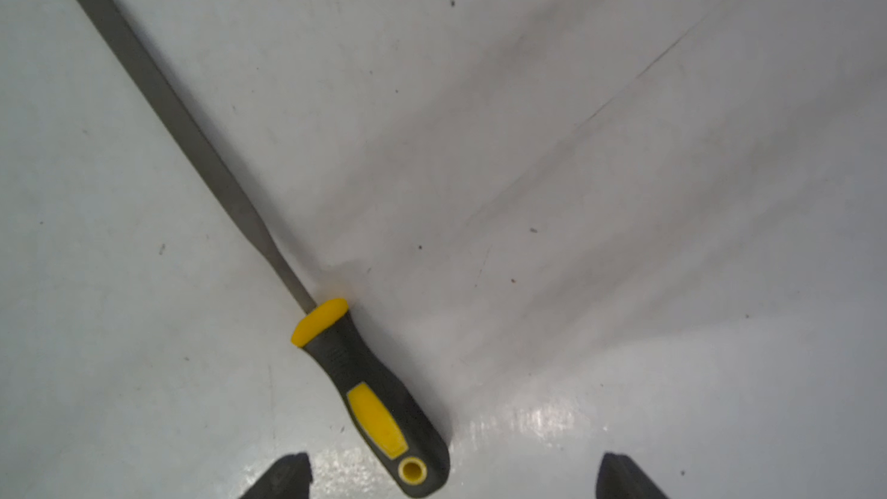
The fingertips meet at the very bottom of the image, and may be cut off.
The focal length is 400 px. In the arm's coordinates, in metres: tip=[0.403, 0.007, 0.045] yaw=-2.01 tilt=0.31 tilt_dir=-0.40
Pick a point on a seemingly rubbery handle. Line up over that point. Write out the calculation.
Seemingly rubbery handle: at (399, 433)
Where the gripper would land: (460, 406)
Offset right in the image: about -0.017 m
Offset up in the image: about 0.001 m
Image right, in the arm's axes = (cos(yaw), sin(yaw)) = (cos(-2.01), sin(-2.01)) = (-0.425, -0.905)
Image up, in the arm's axes = (-sin(yaw), cos(yaw)) = (0.905, -0.425)
Move = offset right * image right + offset up * image up = -0.017 * (-0.425, -0.905) + 0.001 * (0.905, -0.425) = (0.008, 0.015) m
New position = tip + move = (0.403, 0.007) + (0.008, 0.015) = (0.411, 0.022) m
Distance to move = sqrt(0.008^2 + 0.015^2) = 0.017 m
Lined up to begin with (within 0.02 m)? 0.017 < 0.02, so yes
